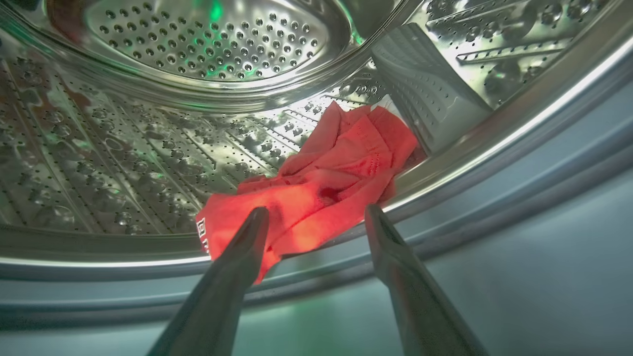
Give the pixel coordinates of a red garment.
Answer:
(326,182)

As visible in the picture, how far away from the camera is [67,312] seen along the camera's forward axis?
120 mm

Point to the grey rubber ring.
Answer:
(494, 223)
